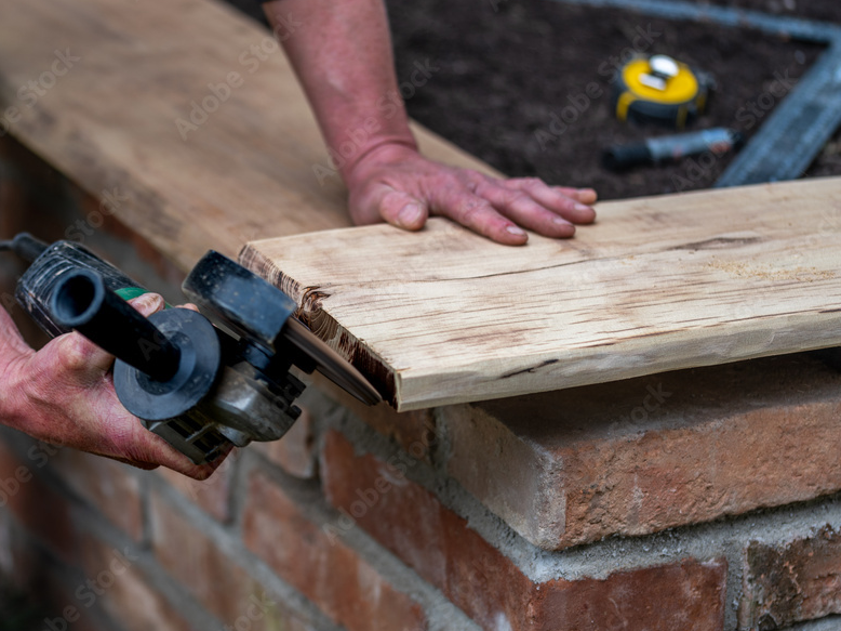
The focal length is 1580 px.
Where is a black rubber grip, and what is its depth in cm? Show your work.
Position in the image: (112, 324)
Edge pixels: (57, 281), (175, 371)
Span in pixels = √((175 - 57)² + (371 - 281)²) = 148 px
Actual span ≈ 8.7 cm
Distance from the camera = focal length × actual span / span in pixels = 1580 × 8.7 / 148 = 92.9 cm
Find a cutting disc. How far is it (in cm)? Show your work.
Position in the image: (330, 362)
Edge pixels: (285, 324), (377, 403)
Span in pixels = √((377 - 285)² + (403 - 324)²) = 121 px
Actual span ≈ 7.3 cm
Distance from the camera = focal length × actual span / span in pixels = 1580 × 7.3 / 121 = 95.3 cm
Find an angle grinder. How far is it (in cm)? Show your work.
Position in the image: (188, 347)
Edge pixels: (19, 279), (373, 403)
Span in pixels = √((373 - 19)² + (403 - 279)²) = 375 px
Actual span ≈ 22.9 cm
Distance from the camera = focal length × actual span / span in pixels = 1580 × 22.9 / 375 = 96.5 cm
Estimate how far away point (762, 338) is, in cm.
102.3
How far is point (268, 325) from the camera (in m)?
0.934
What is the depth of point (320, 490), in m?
1.317
